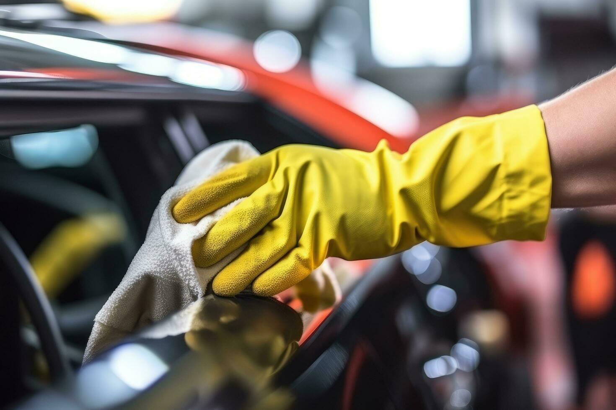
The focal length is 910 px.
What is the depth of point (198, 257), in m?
0.625
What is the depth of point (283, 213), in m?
0.655
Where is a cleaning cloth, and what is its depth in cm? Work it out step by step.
Location: (176, 264)
Edge pixels: (84, 354), (257, 154)
Size in the image = √((257 - 84)² + (354 - 154)²) = 264 px
Actual size ≈ 18.3 cm
Distance from the camera = focal length · actual size / size in the image = 910 · 18.3 / 264 = 63.1 cm
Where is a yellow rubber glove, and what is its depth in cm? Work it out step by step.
Location: (373, 201)
Edge pixels: (176, 219), (549, 164)
Size in the image = √((549 - 176)² + (219 - 164)²) = 377 px
Actual size ≈ 29.3 cm
Distance from the camera = focal length · actual size / size in the image = 910 · 29.3 / 377 = 70.7 cm
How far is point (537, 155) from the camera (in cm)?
72.2
